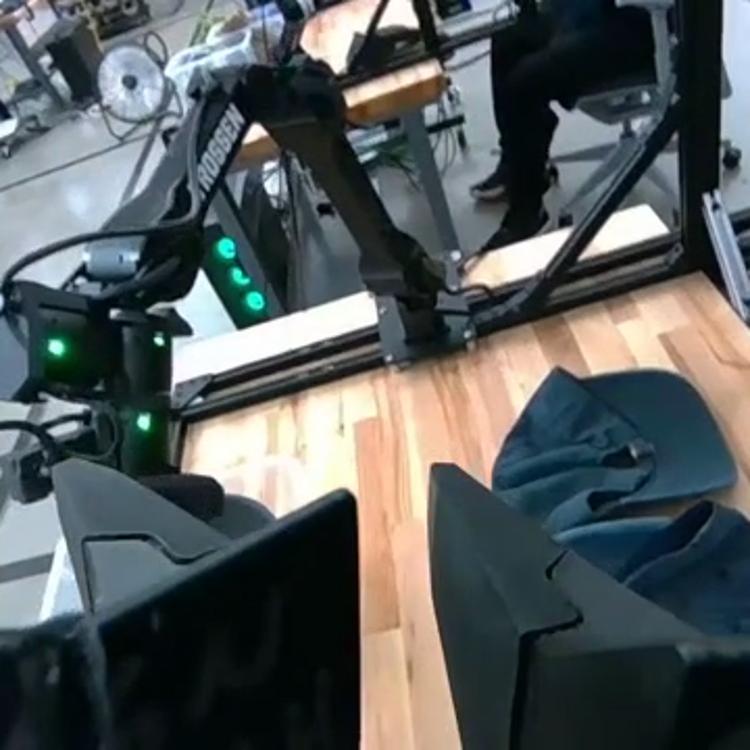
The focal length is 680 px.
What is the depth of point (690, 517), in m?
0.565
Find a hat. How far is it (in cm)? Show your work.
Pixel: (613, 446)
Edges: (495, 466), (711, 412)
Apparent size = √((711 − 495)² + (466 − 412)²) = 223 px
Actual size ≈ 23.0 cm
Distance from the camera = focal length × actual size ÷ apparent size = 680 × 23.0 ÷ 223 = 70.1 cm
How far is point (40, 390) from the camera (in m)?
0.452
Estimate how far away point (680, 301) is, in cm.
87.7
